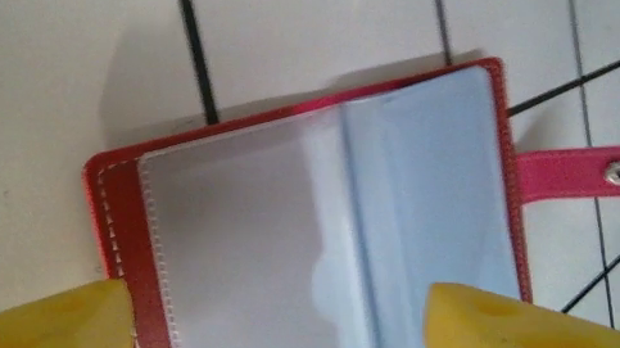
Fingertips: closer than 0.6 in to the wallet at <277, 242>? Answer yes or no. no
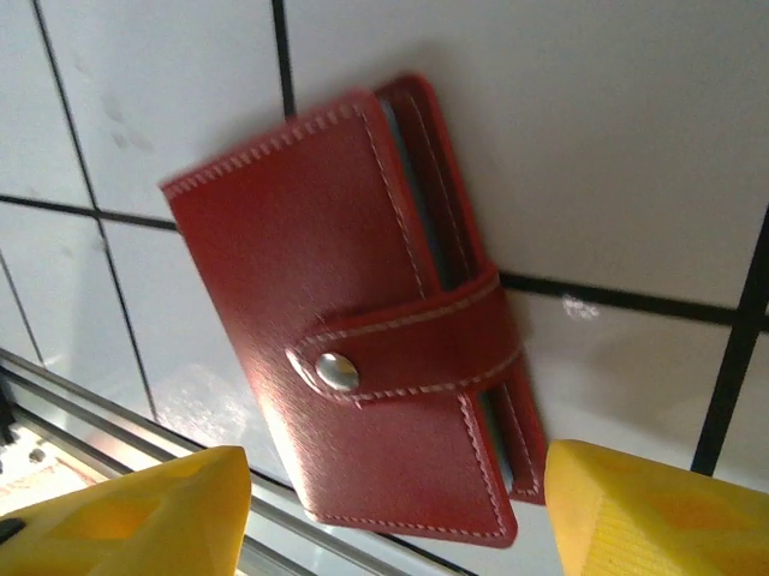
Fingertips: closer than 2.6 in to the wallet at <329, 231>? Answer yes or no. yes
